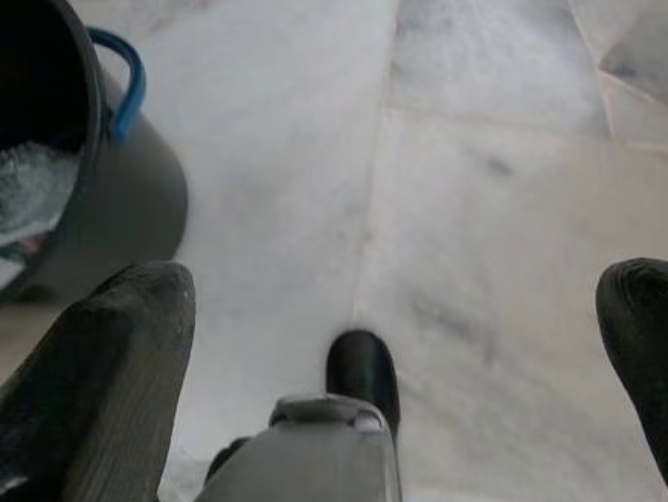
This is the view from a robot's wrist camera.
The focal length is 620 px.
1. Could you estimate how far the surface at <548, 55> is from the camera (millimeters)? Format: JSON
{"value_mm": 684}
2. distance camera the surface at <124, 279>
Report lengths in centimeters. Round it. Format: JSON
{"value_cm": 8}
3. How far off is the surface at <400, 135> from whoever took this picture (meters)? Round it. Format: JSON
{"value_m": 0.69}
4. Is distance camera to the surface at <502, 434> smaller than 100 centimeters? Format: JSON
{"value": true}
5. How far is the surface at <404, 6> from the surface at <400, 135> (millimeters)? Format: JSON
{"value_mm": 151}
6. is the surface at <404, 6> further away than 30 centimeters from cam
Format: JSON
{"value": true}
